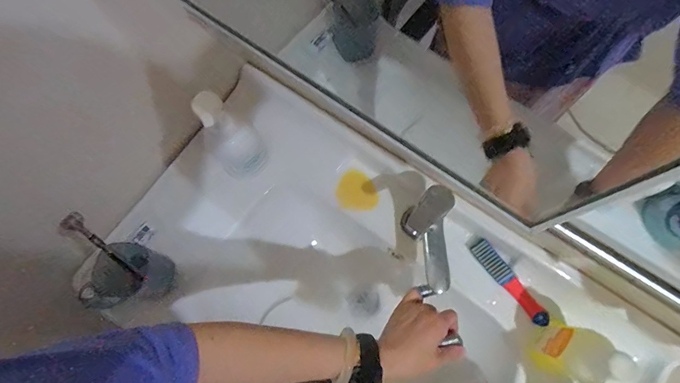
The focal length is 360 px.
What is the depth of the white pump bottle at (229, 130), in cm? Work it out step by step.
Edge pixels: (193, 97), (259, 171)
True span across the line of sight ≈ 15.0 cm
Apparent span = √((259 - 193)² + (171 - 97)²) = 99 px
Distance = focal length · true span / apparent span = 360 · 15.0 / 99 = 54.5 cm
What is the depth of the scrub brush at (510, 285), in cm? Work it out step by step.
Edge pixels: (472, 239), (548, 325)
True span across the line of sight ≈ 17.6 cm
Apparent span = √((548 - 472)² + (325 - 239)²) = 115 px
Distance = focal length · true span / apparent span = 360 · 17.6 / 115 = 55.1 cm
